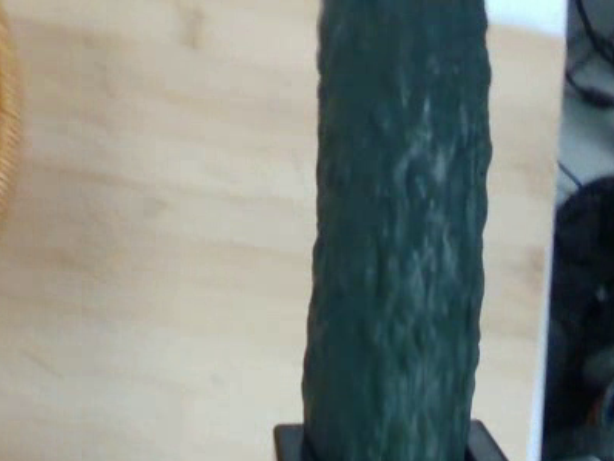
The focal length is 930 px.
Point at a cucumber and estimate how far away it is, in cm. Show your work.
Location: (392, 350)
Edge pixels: (310, 304), (478, 309)
Apparent size = sqrt((478 - 310)**2 + (309 - 304)**2) = 168 px
Physical size ~ 3.1 cm
Depth = focal length * physical size / apparent size = 930 * 3.1 / 168 = 17.2 cm
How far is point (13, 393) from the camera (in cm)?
41.4
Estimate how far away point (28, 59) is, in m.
0.454
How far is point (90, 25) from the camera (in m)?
0.461
